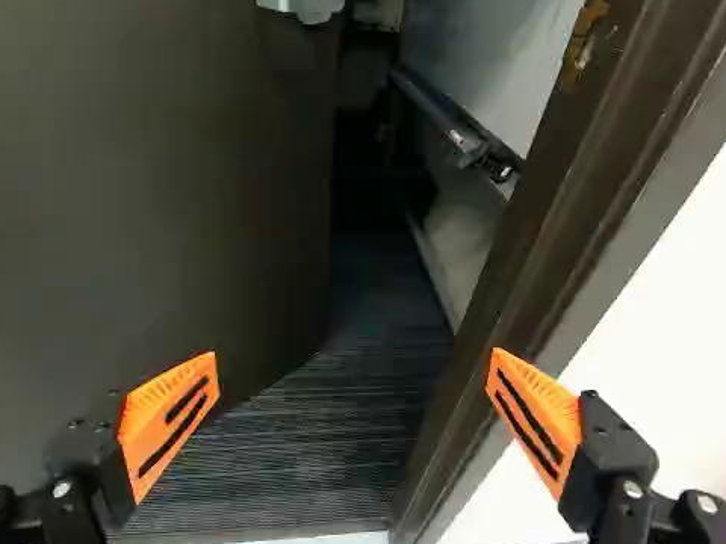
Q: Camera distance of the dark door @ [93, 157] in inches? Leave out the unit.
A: 20.1
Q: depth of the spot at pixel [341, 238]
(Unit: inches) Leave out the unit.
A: 72.0
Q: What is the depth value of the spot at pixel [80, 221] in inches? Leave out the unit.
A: 21.3
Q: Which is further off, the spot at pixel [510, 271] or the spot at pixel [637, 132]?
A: spot at pixel [510, 271]
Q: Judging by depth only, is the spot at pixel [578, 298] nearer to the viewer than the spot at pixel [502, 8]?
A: Yes
